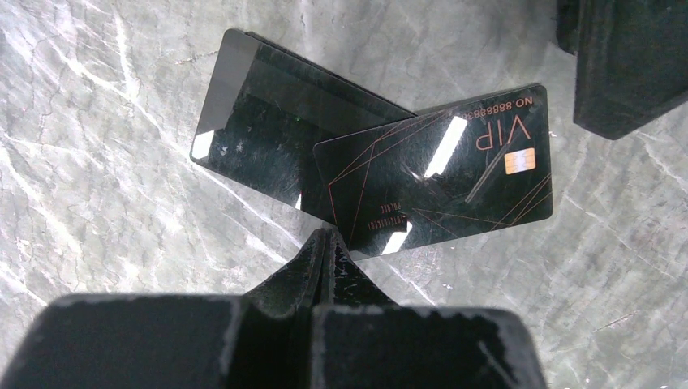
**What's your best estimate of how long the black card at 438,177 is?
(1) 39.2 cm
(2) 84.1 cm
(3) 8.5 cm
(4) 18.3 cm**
(3) 8.5 cm

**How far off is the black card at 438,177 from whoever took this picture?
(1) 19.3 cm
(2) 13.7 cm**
(2) 13.7 cm

